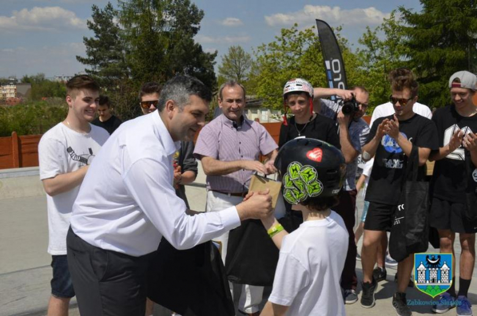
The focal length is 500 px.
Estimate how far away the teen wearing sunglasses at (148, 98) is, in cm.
477.3
